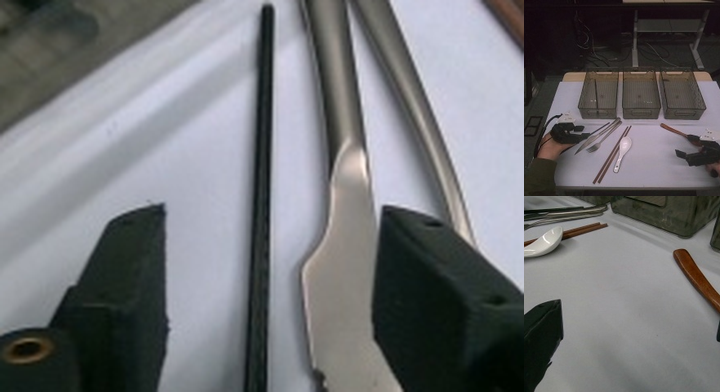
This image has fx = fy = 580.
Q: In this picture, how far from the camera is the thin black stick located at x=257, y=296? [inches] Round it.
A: 6
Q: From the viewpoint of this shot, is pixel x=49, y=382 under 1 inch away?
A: No
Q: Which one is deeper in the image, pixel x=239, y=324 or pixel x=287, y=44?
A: pixel x=287, y=44
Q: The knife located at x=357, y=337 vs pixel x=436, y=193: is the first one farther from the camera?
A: No
